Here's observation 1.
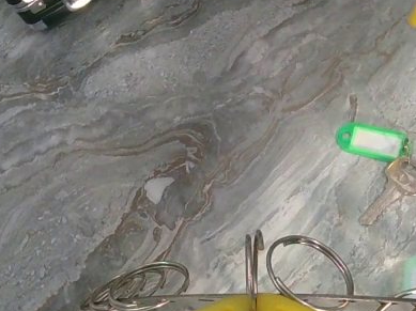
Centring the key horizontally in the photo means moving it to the left.
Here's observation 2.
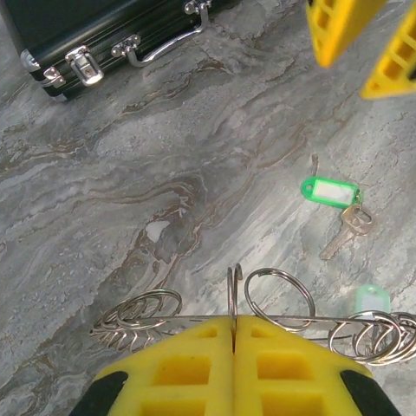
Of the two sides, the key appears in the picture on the right.
